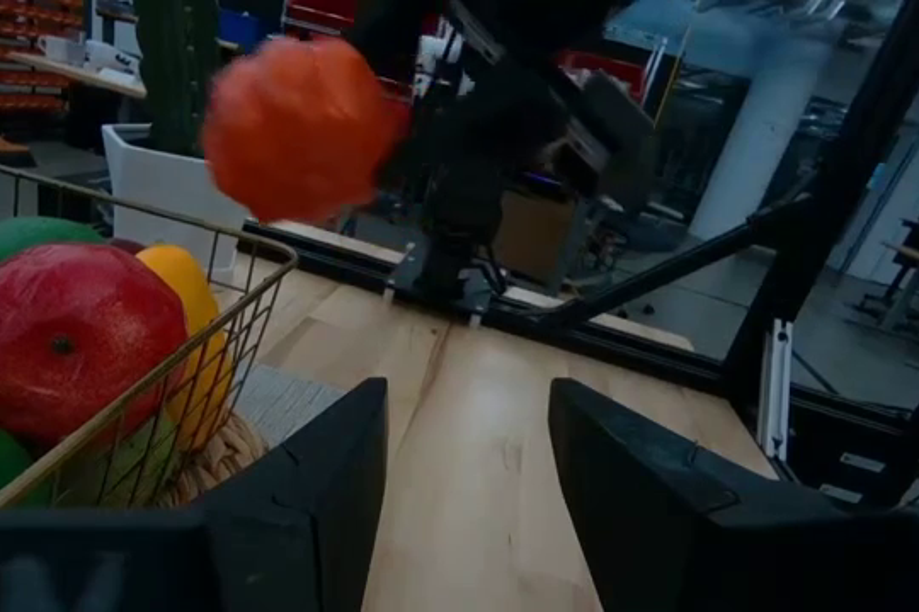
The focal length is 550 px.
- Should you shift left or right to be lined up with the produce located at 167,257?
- That's left.
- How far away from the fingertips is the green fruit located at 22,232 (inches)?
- The gap is 10.9 inches.
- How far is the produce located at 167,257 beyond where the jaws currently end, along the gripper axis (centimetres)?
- Around 19.5 centimetres forward.
